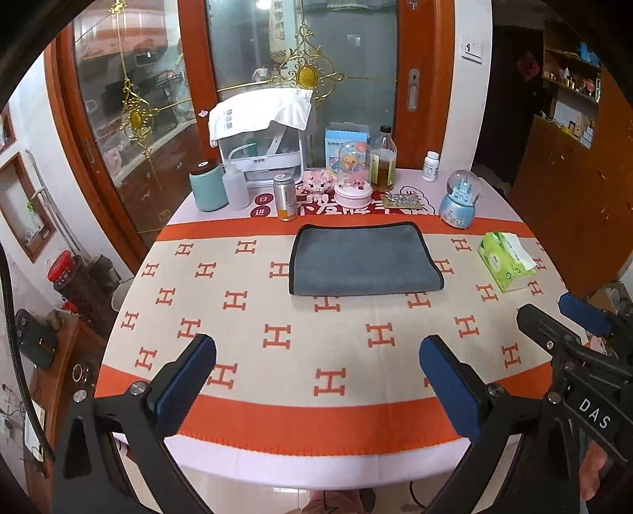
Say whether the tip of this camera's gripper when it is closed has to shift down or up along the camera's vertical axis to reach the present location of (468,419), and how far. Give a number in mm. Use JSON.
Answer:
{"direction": "down", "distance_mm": 20}

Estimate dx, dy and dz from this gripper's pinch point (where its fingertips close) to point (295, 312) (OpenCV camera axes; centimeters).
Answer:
(-3.5, 4.5, 30.1)

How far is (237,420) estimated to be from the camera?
0.992 feet

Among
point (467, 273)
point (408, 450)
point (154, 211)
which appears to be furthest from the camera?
point (154, 211)

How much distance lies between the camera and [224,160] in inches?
25.30

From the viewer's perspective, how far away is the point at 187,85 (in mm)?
611

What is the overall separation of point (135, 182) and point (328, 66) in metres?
0.99

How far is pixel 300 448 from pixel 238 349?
0.634 feet

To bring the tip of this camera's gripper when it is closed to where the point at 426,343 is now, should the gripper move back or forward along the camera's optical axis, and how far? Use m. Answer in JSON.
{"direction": "back", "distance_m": 0.026}

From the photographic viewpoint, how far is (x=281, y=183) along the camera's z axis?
542mm

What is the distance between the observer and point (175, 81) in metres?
0.59

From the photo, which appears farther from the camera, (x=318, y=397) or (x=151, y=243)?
(x=151, y=243)

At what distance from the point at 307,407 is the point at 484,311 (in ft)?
1.25

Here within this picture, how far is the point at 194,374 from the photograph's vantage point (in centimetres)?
8.9

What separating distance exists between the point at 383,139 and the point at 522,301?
0.55 metres

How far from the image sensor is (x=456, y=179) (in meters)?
0.52

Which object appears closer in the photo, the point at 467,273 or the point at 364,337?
the point at 364,337

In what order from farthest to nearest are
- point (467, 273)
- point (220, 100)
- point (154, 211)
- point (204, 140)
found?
1. point (154, 211)
2. point (204, 140)
3. point (220, 100)
4. point (467, 273)

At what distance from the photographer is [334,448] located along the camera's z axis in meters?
0.27

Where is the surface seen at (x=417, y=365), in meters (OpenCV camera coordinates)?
(0.166, 0.158, 0.349)

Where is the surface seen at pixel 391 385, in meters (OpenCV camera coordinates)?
(0.118, 0.181, 0.332)

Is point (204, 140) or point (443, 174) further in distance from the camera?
point (443, 174)

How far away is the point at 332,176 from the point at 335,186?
1.38 inches

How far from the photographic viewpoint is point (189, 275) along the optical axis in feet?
1.64

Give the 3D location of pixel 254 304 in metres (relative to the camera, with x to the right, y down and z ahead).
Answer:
(-0.113, 0.069, 0.445)

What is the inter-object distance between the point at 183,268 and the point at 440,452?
2.061 feet

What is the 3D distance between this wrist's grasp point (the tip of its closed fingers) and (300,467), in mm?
273
